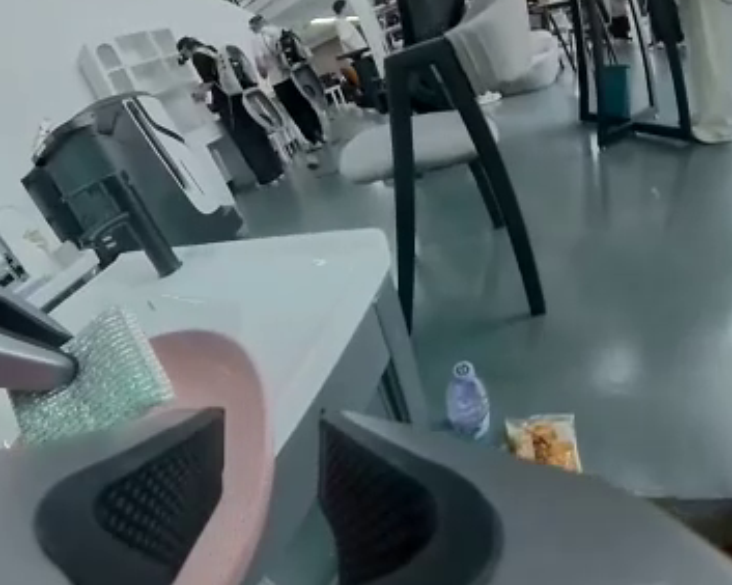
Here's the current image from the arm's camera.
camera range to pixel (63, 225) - 45 in
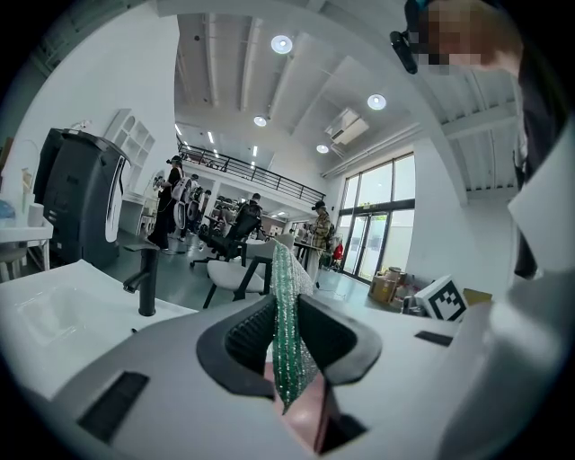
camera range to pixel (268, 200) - 230 in
